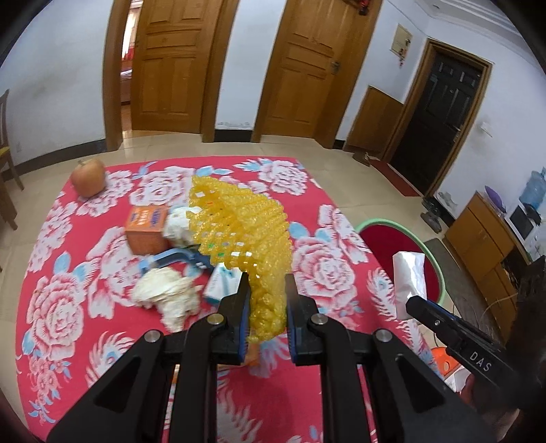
- Between the spot at pixel [170, 202] and the spot at pixel [376, 88], how much farther out is the latter? Reply in plain English.
- The depth of the spot at pixel [376, 88] exceeds that of the spot at pixel [170, 202] by 1473 millimetres.
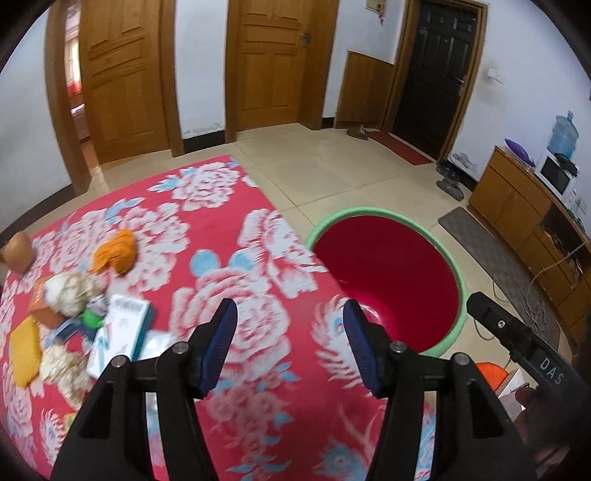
- Between the spot at pixel [210, 382] and the spot at pixel [436, 159], how much farther out is the latter? Reply in plain English.
- The depth of the spot at pixel [436, 159] exceeds that of the spot at pixel [210, 382] by 1960 millimetres.
